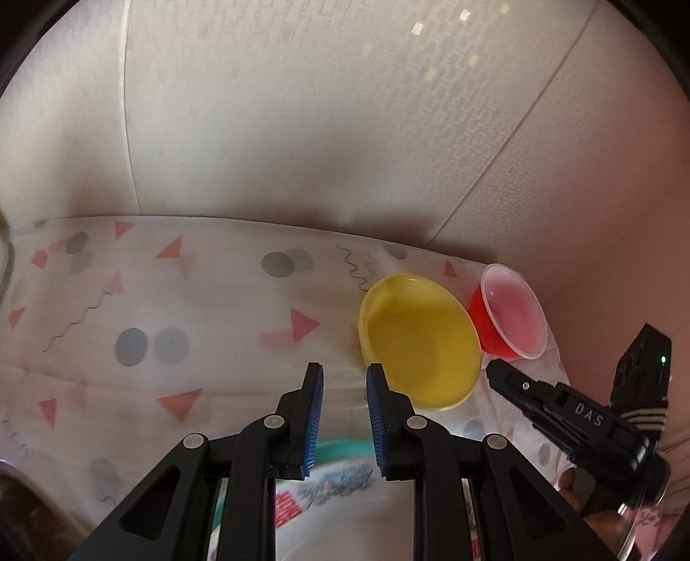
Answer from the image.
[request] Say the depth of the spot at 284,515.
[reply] 10.3 cm.
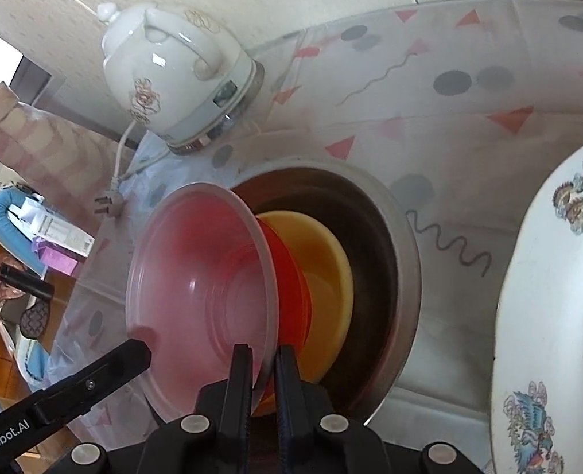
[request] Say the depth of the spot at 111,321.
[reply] 33.1 cm.
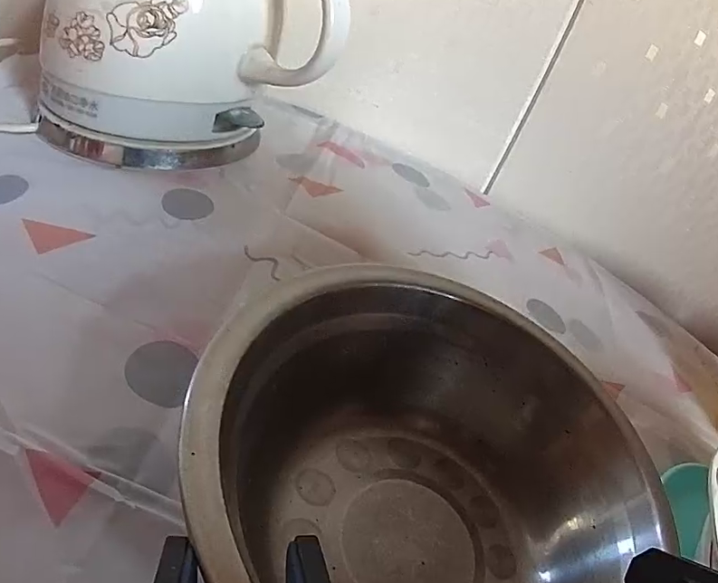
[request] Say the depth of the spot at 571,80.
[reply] 40.1 cm.
